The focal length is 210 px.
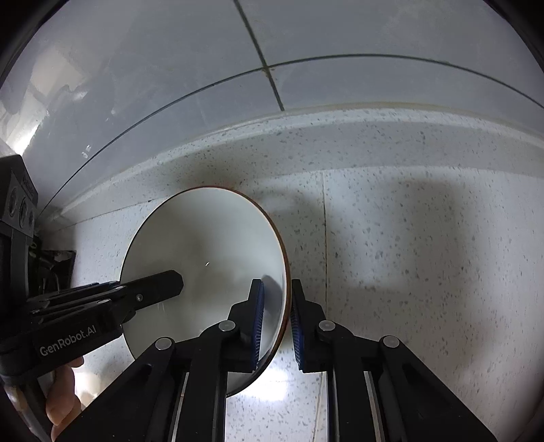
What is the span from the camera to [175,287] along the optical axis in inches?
5.86

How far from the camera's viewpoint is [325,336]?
7.1 centimetres

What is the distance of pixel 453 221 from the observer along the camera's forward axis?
0.454 ft

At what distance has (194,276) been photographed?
6.19 inches

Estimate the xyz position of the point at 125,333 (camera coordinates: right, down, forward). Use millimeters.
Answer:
(-103, 69, 104)

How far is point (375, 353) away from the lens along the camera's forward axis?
0.066m

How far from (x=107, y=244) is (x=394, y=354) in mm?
400

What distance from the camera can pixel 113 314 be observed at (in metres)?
0.095

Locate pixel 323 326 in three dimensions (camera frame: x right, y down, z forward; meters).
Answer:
(0.019, 0.038, 0.076)

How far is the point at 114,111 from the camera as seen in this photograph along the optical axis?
129mm

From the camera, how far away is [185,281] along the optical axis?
0.155m

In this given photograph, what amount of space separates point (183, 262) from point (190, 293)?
2.5 cm

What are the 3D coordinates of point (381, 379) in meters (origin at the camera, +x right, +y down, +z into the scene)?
(0.042, 0.058, 0.060)

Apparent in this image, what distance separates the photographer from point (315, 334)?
0.075 meters
